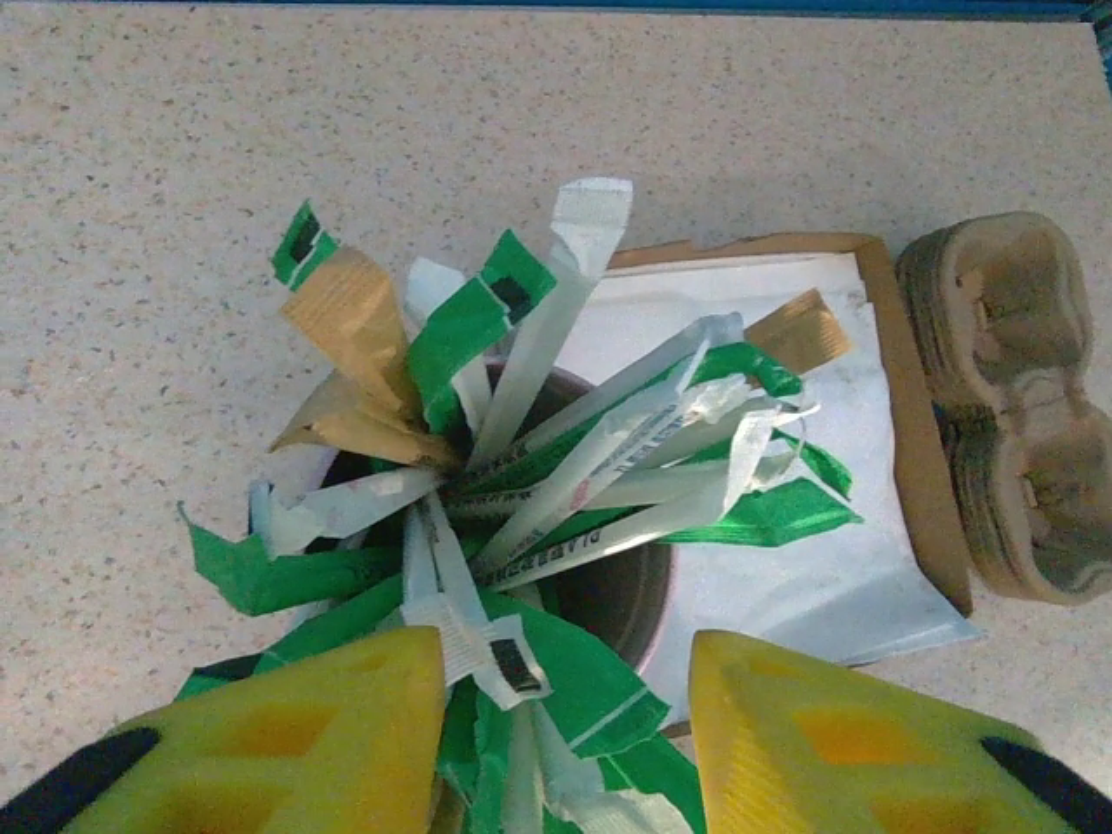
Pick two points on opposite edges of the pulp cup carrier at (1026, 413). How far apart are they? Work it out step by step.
Actual size ≈ 21.1 cm
Edges: (975, 219), (1077, 604)
Apparent size = sqrt((1077 - 975)^2 + (604 - 219)^2) = 398 px
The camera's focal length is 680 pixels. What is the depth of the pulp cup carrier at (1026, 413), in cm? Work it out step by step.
Depth = focal length * actual size / apparent size = 680 * 21.1 / 398 = 36.1 cm
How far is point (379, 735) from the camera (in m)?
0.07
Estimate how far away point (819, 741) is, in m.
0.07
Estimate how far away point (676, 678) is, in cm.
31.3
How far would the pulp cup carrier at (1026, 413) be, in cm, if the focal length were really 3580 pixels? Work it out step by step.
Depth = focal length * actual size / apparent size = 3580 * 21.1 / 398 = 189.8 cm
